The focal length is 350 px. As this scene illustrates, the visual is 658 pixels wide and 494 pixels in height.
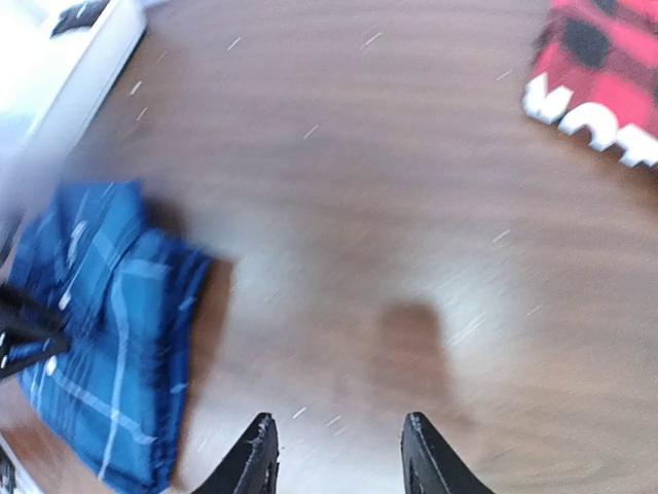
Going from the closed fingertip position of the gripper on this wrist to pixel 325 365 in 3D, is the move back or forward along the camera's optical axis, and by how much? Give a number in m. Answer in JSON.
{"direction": "forward", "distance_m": 0.109}

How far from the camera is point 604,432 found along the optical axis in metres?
0.14

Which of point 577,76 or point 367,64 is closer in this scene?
point 577,76

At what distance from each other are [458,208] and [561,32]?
14.4 cm

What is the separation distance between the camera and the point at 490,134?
20.4cm

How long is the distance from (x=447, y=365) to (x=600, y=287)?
0.10 m

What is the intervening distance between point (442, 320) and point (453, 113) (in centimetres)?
13.5

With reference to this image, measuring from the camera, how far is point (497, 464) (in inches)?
6.21

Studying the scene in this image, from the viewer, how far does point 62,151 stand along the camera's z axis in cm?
33.4

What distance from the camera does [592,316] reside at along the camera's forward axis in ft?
0.53

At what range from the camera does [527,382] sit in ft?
0.54

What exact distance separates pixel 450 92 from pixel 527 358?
18.0 centimetres

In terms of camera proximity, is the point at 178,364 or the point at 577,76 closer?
the point at 577,76

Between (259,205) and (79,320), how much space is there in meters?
0.18

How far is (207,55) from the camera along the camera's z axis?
0.31 metres

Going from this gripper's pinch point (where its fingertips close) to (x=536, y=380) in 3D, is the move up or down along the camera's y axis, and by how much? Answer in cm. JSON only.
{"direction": "down", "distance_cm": 2.2}

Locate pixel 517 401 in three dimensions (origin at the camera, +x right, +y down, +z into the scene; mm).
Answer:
(103, 88, 164)

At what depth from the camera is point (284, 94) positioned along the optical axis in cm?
26.0

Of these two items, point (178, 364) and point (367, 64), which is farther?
point (367, 64)

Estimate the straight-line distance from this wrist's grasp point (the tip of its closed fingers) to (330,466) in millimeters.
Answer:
123

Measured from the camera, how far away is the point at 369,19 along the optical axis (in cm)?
25.7

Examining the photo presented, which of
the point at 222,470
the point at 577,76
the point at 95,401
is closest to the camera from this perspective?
the point at 222,470

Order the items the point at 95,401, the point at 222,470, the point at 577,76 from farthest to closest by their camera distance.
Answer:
the point at 95,401, the point at 577,76, the point at 222,470

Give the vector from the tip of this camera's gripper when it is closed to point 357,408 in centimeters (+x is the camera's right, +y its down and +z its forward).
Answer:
(1.2, 4.1, 9.8)

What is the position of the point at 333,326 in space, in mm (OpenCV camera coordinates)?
(0, 49, 206)

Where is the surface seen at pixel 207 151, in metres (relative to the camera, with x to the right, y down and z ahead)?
(-0.105, -0.077, 0.269)

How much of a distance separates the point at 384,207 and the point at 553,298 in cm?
11.7
